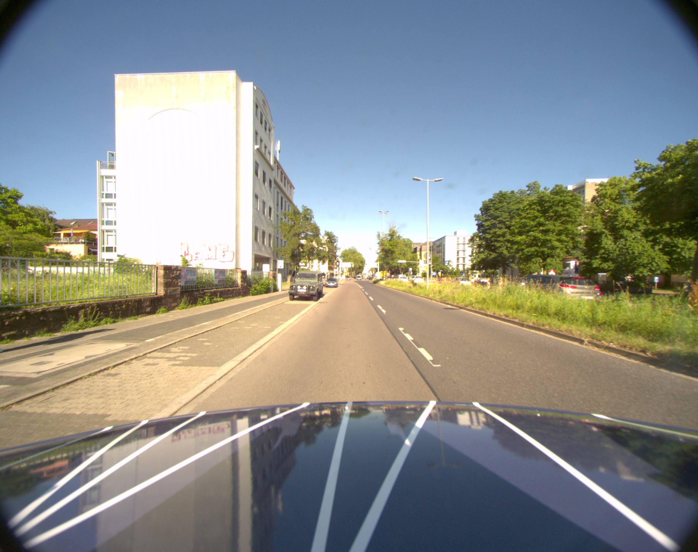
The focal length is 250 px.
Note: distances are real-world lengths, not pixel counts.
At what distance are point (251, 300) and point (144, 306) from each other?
6991mm

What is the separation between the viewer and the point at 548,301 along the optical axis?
860 centimetres

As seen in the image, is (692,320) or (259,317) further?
(259,317)

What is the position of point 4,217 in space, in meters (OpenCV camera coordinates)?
(-41.18, -7.28, 29.21)

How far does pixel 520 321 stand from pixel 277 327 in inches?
302

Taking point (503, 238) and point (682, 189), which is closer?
point (682, 189)

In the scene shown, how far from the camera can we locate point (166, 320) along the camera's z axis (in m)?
8.67

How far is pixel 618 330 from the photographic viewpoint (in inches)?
197

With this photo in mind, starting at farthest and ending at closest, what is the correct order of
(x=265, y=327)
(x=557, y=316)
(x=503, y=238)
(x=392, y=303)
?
(x=503, y=238) → (x=392, y=303) → (x=265, y=327) → (x=557, y=316)

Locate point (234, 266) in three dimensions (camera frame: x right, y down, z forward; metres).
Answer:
(-11.55, -1.23, 24.54)

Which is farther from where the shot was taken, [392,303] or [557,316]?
[392,303]

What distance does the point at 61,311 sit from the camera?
20.4ft

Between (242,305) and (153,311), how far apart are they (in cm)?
417

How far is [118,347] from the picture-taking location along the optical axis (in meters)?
5.48

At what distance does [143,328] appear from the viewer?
745 centimetres

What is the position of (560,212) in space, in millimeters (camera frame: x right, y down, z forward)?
(24828, -7775, 28977)

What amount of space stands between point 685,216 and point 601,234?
2849 cm

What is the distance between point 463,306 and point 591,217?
48663 mm

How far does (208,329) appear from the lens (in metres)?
7.56

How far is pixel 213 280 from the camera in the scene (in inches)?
535

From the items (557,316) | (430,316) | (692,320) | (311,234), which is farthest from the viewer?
(311,234)

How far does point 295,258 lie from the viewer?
3393 centimetres

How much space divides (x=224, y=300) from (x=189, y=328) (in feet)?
22.7
